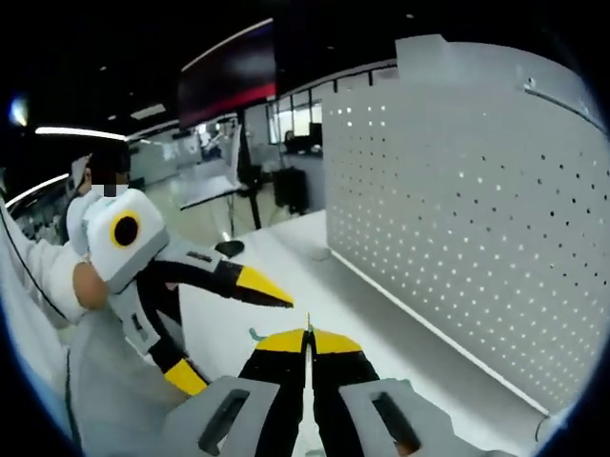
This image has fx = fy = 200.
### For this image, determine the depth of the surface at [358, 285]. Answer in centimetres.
40.0

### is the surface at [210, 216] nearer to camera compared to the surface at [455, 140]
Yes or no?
no

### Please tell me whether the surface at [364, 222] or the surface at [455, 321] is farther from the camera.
surface at [364, 222]

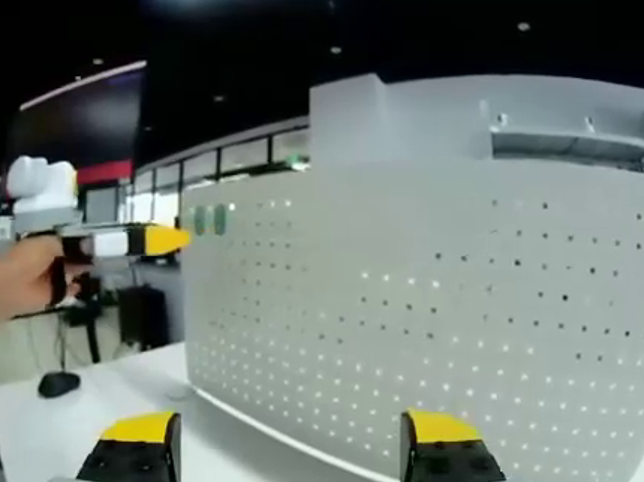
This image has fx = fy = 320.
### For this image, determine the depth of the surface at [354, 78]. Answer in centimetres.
281.7

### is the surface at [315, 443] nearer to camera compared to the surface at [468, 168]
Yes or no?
no

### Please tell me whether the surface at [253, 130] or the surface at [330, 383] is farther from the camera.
surface at [253, 130]

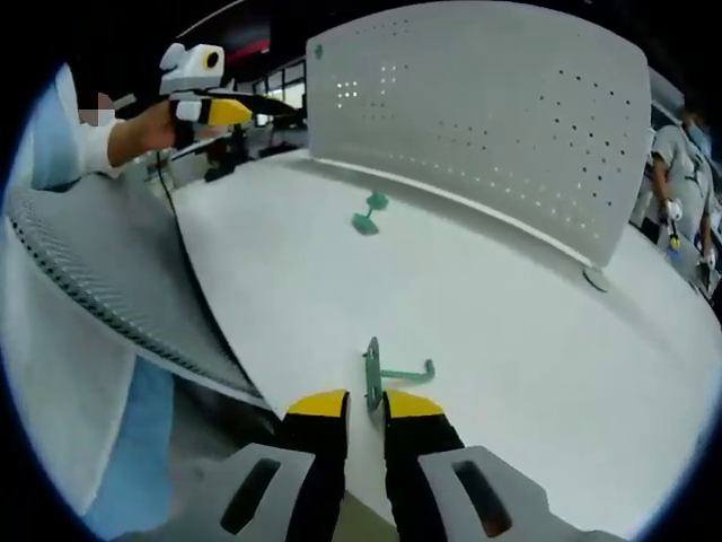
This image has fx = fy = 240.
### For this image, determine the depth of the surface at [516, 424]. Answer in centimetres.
10.2

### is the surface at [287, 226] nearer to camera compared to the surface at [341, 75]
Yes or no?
yes

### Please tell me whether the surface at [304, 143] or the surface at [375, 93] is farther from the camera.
surface at [304, 143]

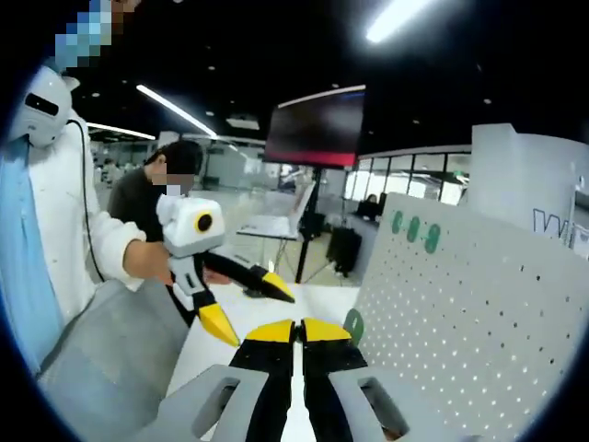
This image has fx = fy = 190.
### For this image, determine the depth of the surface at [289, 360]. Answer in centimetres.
6.4

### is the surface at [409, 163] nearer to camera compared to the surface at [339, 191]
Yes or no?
yes

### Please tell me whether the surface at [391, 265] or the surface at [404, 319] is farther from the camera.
surface at [391, 265]

